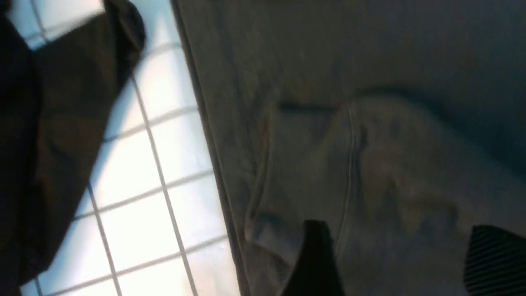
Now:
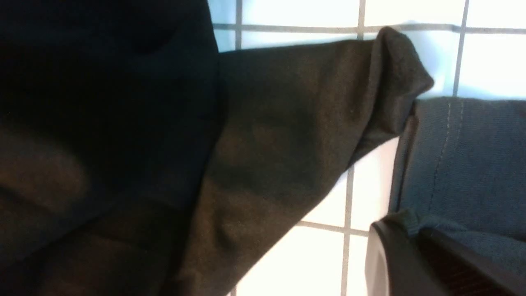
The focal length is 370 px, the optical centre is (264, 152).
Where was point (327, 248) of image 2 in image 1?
[141, 145]
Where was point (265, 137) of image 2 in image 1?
[65, 83]
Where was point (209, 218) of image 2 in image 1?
[47, 144]
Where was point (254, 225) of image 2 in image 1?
[79, 140]
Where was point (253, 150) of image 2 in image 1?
[60, 93]
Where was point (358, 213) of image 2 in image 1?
[152, 115]
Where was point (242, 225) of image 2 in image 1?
[70, 142]
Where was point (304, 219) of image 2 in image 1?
[119, 131]
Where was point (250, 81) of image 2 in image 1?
[50, 57]
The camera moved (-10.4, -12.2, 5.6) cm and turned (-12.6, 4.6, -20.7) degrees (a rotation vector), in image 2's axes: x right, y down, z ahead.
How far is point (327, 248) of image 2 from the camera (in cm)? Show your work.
Match in image 1: (141, 145)
Lens distortion: small
With the camera's turn undone = (141, 145) rotated by (12.6, -4.6, 20.7) degrees = (128, 10)
Shift in y = 10 - 248 = -238 px
Pixels from centre = 10 - 152 = -142 px
Depth = (focal length × move down - pixels from centre × move ahead) / shift = (370 × (-12.2) - (-142) × 5.6) / (-238) = (-4514 - (-795.2)) / (-238) = -3718.8 / (-238) = 15.6 cm
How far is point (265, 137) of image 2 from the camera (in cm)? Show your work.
Match in image 1: (65, 83)
Lens distortion: small
With the camera's turn undone = (65, 83) rotated by (12.6, -4.6, 20.7) degrees = (63, -94)
Shift in y = -94 - 137 = -231 px
Pixels from centre = -94 - 152 = -246 px
Depth = (focal length × move down - pixels from centre × move ahead) / shift = (370 × (-12.2) - (-246) × 5.6) / (-231) = (-4514 - (-1377.6)) / (-231) = -3136.4 / (-231) = 13.6 cm
